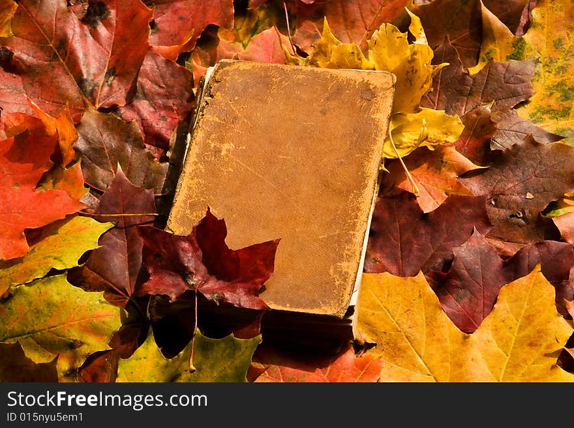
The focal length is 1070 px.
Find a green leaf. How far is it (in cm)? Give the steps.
Location: (205, 361)
Endpoints: (117, 369), (252, 354)
Size in the image = √((252 − 117)² + (369 − 354)²) = 136 px
True size ≈ 9.0 cm
Depth = focal length × true size ÷ size in the image = 1070 × 9.0 ÷ 136 = 70.8 cm
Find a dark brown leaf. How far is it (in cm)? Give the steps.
Location: (421, 232)
Endpoints: (367, 251), (484, 212)
Size in the image = √((484 − 367)² + (251 − 212)²) = 123 px
True size ≈ 9.1 cm
Depth = focal length × true size ÷ size in the image = 1070 × 9.1 ÷ 123 = 79.2 cm
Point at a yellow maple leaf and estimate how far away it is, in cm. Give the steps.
Location: (404, 62)
Endpoints: (392, 25), (417, 109)
Size in the image = √((417 − 392)² + (109 − 25)²) = 88 px
True size ≈ 6.6 cm
Depth = focal length × true size ÷ size in the image = 1070 × 6.6 ÷ 88 = 80.2 cm
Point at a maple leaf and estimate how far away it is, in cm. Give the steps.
Location: (201, 273)
Endpoints: (139, 288), (273, 259)
Size in the image = √((273 − 139)² + (288 − 259)²) = 137 px
True size ≈ 9.3 cm
Depth = focal length × true size ÷ size in the image = 1070 × 9.3 ÷ 137 = 72.6 cm
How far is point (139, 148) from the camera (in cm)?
81.3
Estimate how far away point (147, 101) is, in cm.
84.1
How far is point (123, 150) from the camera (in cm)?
81.3
